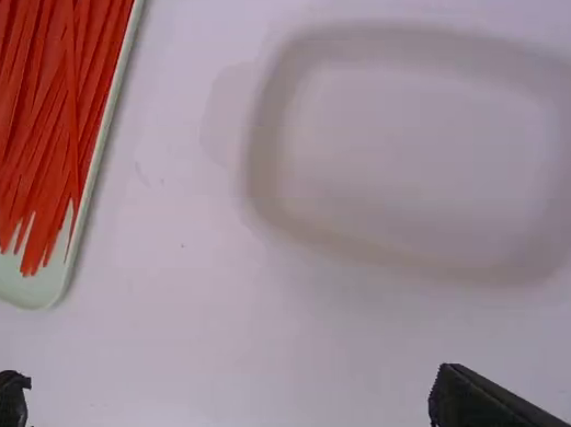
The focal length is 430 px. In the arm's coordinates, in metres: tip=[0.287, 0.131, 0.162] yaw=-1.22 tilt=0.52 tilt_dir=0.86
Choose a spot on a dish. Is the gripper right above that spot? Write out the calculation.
Dish: pixel (402, 148)
Spot straight below the gripper: (312, 285)
Error right in the picture ≈ 0.056 m
Error up in the picture ≈ 0.087 m
Picture right, in the arm's axes = (cos(yaw), sin(yaw)) = (cos(-1.22), sin(-1.22)) = (0.344, -0.939)
Picture up, in the arm's axes = (-sin(yaw), cos(yaw)) = (0.939, 0.344)
Move = error right · picture right + error up · picture up = 0.056 · (0.344, -0.939) + 0.087 · (0.939, 0.344) = (0.101, -0.023) m
Target = tip + move = (0.287, 0.131) + (0.101, -0.023) = (0.388, 0.108) m
Length of the move = √(0.101² + (-0.023)²) = 0.104 m
Lined up (within 0.02 m)? 0.104 ≥ 0.02, so no
